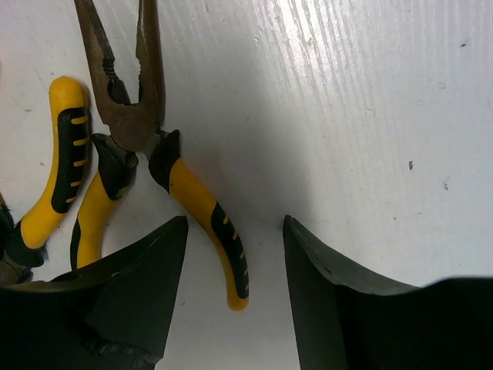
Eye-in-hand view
**how far is the hand from the pliers at (134, 123) at the finger tips
Answer in meters. Roughly is fine.**
0.06

